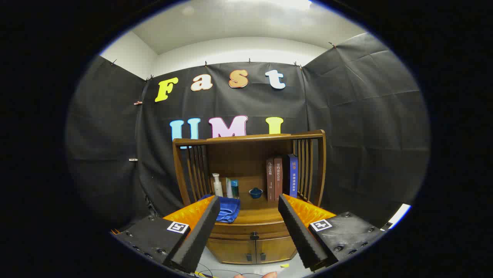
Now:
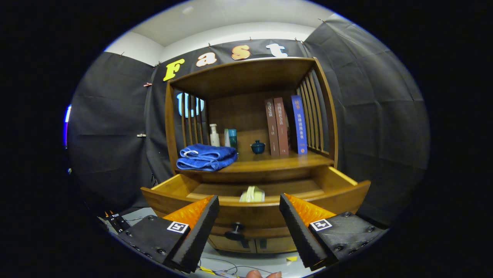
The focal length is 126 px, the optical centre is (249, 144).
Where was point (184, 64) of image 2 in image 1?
[178, 85]
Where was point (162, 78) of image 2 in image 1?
[153, 99]
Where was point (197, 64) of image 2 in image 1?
[191, 87]
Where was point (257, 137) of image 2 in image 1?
[254, 183]
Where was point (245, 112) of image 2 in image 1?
[244, 160]
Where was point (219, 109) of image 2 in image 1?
[219, 154]
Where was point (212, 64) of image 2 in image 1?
[207, 90]
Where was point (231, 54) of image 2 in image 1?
[228, 79]
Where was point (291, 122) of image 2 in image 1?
[286, 175]
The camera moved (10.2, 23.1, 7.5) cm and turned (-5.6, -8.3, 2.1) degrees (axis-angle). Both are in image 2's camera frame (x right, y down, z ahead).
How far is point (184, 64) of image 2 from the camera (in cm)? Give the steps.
In image 1: (178, 85)
Lens distortion: too large to triangulate
Depth by eye ≈ 101.5 cm
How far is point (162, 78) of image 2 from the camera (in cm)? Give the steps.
In image 1: (153, 99)
Lens distortion: too large to triangulate
Depth by eye ≈ 102.1 cm
